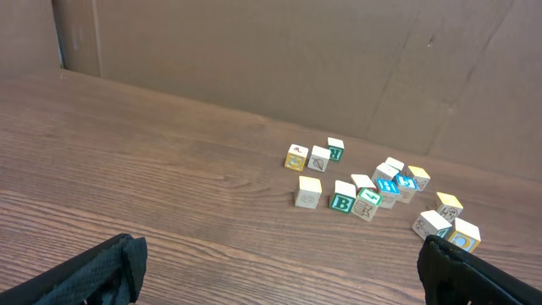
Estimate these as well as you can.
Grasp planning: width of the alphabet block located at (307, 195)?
3.3 cm
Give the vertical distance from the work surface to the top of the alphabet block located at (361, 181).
3.0 cm
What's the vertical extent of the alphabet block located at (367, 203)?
3.2 cm
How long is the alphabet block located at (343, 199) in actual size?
4.2 cm
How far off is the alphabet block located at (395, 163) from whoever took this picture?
48.8 cm
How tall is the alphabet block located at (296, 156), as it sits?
3.0 cm
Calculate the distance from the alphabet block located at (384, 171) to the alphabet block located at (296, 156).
14.7 cm
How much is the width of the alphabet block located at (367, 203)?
3.1 cm
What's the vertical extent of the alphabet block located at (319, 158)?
3.1 cm
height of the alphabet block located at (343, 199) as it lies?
3.0 cm
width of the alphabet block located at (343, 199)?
2.9 cm
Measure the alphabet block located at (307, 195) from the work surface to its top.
3.1 cm
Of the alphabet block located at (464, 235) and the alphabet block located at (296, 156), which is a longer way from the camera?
the alphabet block located at (296, 156)
